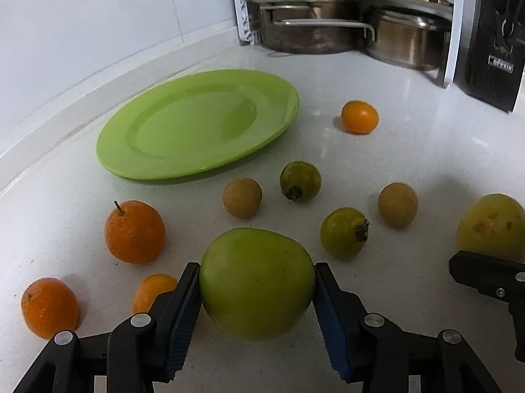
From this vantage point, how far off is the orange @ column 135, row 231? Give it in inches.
5.9

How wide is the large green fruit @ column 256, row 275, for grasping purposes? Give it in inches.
1.7

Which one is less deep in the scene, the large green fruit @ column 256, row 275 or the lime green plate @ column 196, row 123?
large green fruit

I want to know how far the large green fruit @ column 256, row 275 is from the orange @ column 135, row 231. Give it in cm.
9.2

